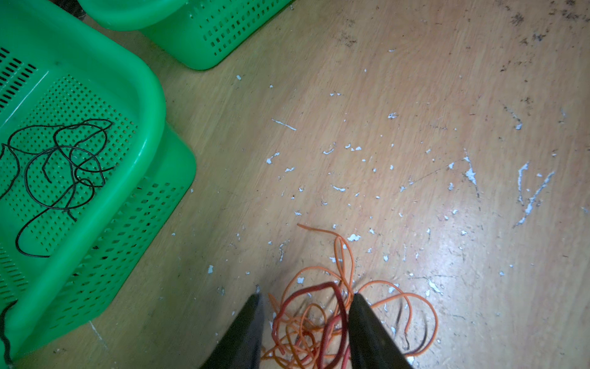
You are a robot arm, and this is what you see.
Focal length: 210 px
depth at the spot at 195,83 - 271 mm
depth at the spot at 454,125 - 195 mm
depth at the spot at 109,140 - 270 mm
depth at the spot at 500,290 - 158 mm
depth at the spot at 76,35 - 180 mm
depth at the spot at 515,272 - 158 mm
